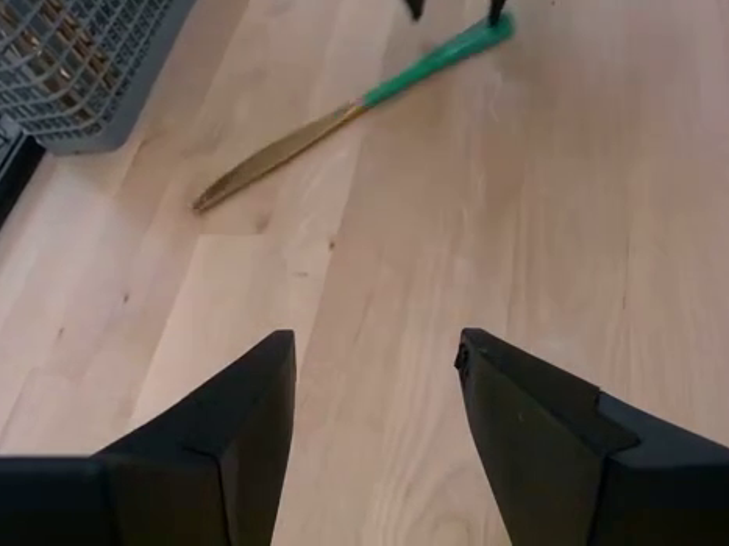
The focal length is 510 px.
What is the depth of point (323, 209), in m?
0.294
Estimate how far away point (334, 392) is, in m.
0.238
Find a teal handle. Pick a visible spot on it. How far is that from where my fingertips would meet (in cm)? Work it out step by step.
Where the fingertips would meet: pixel (375, 360), depth ≈ 11.0 cm
Teal handle: pixel (483, 36), depth ≈ 30.6 cm
Ahead = object depth - fingertip depth = 30.6 - 11.0 = 19.6 cm
Right of the fingertips ≈ 8.4 cm
Down from the fingertips ≈ -16.2 cm
Distance = √(ahead² + right² + down²) = √(19.6² + 8.4² + (-16.2)²) = 26.8 cm
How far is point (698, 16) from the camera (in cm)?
26.3
